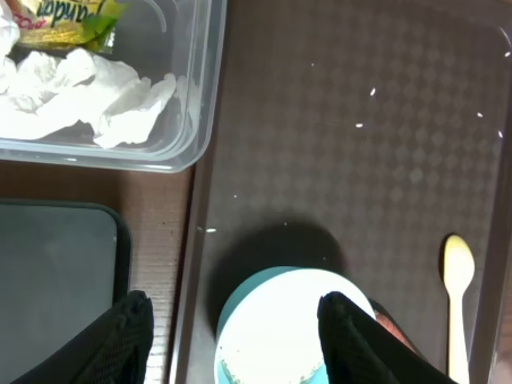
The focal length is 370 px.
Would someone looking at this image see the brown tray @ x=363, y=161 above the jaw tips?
Yes
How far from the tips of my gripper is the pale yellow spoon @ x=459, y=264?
About 31.4 cm
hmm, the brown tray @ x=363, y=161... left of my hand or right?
Right
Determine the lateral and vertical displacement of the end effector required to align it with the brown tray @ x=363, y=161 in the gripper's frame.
10.7 cm to the right and 4.7 cm down
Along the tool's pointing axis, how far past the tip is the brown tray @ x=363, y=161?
About 21.0 cm
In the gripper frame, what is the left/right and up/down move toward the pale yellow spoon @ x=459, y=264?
20.4 cm to the right and 14.1 cm down
